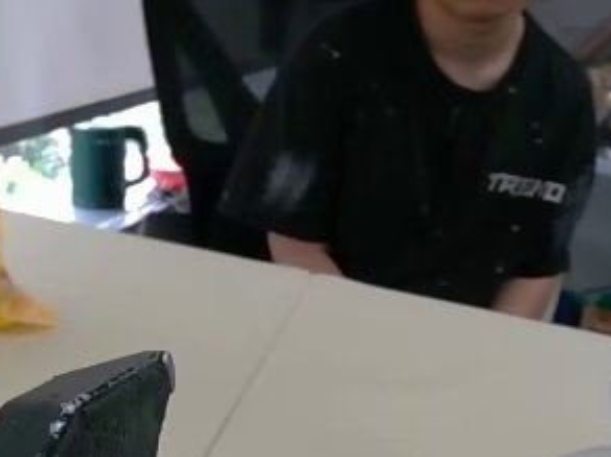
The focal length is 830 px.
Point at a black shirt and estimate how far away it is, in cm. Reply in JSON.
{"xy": [443, 190], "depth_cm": 100.1}
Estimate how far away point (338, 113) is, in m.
0.96
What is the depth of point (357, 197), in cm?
99.8
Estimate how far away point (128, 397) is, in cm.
8.7
